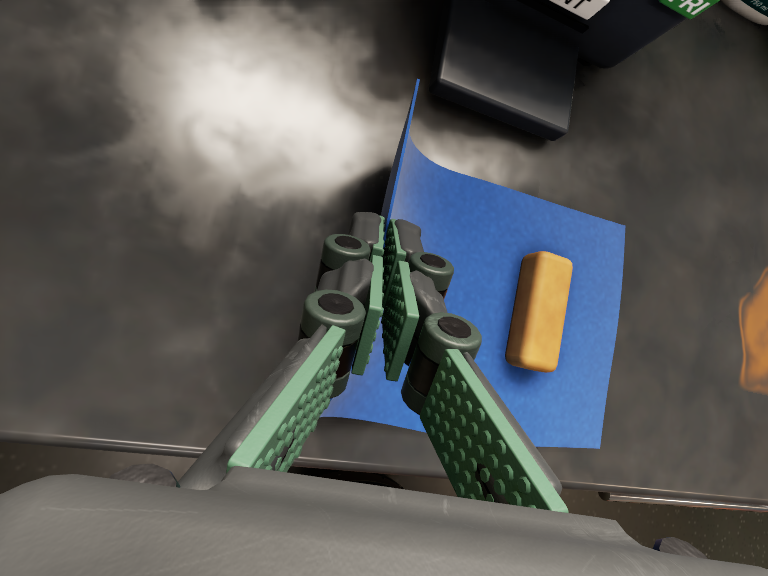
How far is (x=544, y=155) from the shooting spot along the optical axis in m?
0.31

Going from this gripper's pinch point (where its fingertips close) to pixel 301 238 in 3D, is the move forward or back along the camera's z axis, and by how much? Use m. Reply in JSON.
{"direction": "forward", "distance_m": 0.076}

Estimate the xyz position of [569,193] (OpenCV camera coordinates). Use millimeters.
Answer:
(134, -68, 314)

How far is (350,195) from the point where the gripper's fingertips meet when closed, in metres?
0.10

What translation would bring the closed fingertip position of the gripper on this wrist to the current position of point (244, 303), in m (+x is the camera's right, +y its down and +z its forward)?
(-0.074, 0.018, 0.064)

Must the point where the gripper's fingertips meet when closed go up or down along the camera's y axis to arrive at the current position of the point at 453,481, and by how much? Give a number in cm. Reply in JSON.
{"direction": "down", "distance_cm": 5.5}

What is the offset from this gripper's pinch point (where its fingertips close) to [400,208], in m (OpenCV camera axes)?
(0.010, -0.035, 0.077)

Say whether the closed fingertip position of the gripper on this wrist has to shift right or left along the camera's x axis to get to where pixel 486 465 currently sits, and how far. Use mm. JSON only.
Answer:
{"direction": "right", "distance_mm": 22}

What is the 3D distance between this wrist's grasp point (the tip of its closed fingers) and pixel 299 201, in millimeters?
99

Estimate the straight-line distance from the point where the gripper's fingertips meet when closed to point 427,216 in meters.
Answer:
0.11

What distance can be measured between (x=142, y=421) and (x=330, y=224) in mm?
140

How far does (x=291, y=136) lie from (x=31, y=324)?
158 mm

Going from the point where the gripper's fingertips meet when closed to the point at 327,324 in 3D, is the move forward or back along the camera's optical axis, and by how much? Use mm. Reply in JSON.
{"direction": "back", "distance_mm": 66}

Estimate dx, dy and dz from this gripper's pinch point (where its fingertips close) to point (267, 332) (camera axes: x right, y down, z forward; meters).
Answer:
(-0.062, 0.034, 0.067)

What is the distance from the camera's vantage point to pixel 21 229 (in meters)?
0.20

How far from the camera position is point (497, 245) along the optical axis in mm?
288

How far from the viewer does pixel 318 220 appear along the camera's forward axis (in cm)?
25.1

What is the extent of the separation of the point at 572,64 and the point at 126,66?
0.898ft

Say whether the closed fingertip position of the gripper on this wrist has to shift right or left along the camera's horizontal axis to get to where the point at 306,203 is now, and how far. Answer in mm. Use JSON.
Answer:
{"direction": "left", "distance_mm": 43}

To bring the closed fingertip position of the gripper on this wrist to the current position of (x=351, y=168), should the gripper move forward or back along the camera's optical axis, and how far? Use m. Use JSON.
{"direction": "forward", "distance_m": 0.090}
